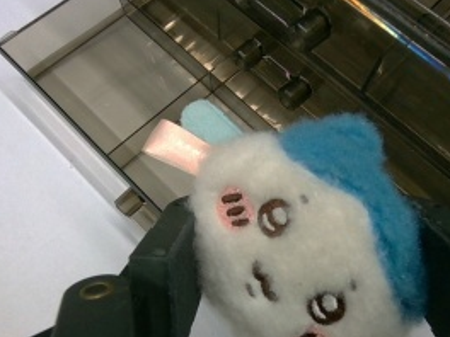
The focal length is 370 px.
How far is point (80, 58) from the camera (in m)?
0.203
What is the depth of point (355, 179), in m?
0.067
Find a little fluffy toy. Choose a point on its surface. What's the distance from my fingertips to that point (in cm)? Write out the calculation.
Where the fingertips would meet: pixel (299, 220), depth: about 11.2 cm
Little fluffy toy: pixel (307, 240), depth: about 6.4 cm
Forward = object depth - fingertip depth = 6.4 - 11.2 = -4.8 cm
Right of the fingertips: about -0.2 cm
Down from the fingertips: about 0.1 cm
Distance = sqrt(forward^2 + right^2 + down^2) = sqrt((-4.8)^2 + (-0.2)^2 + 0.1^2) = 4.8 cm
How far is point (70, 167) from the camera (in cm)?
18.5
